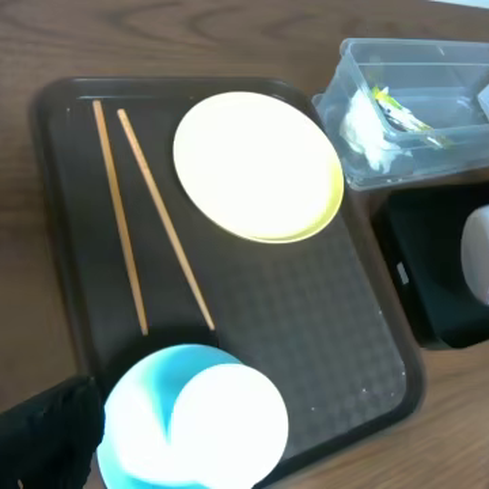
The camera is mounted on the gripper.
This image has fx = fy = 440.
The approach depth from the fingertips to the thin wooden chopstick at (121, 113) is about 38cm.
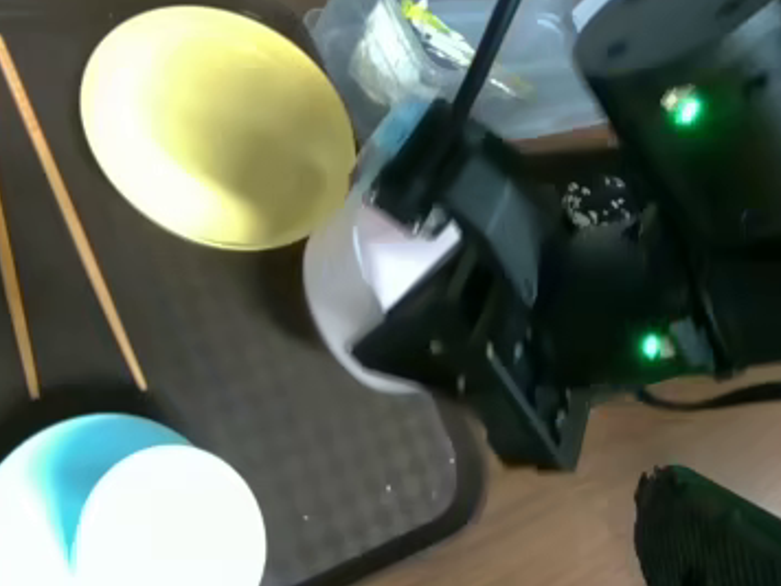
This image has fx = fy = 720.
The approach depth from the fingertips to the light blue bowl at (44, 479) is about 17cm.
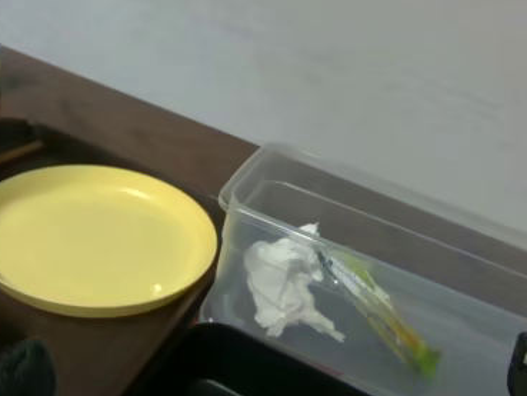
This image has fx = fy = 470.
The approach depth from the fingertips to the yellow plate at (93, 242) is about 25cm.
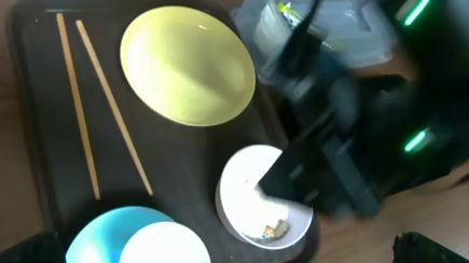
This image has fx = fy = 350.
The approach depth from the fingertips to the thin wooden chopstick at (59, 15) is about 38cm.
